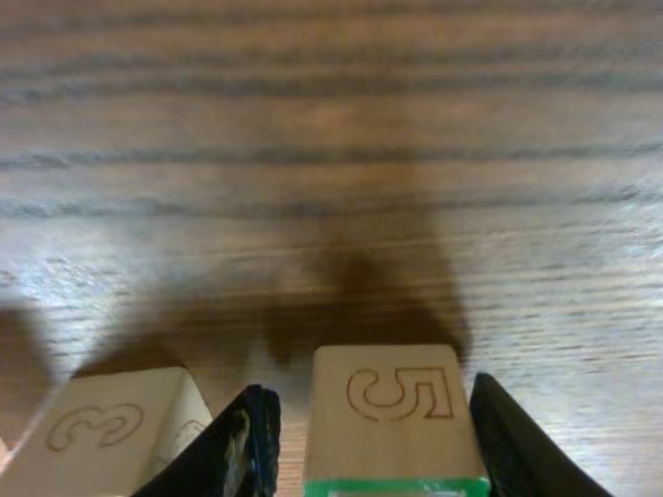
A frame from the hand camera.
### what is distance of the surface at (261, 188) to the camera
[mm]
79 millimetres.

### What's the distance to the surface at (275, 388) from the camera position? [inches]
4.1 inches.

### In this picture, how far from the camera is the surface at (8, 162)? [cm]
7.9 centimetres.

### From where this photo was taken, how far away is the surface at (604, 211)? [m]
0.078 metres.

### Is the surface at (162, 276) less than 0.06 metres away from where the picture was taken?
No.

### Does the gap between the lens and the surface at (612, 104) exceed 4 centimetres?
Yes.

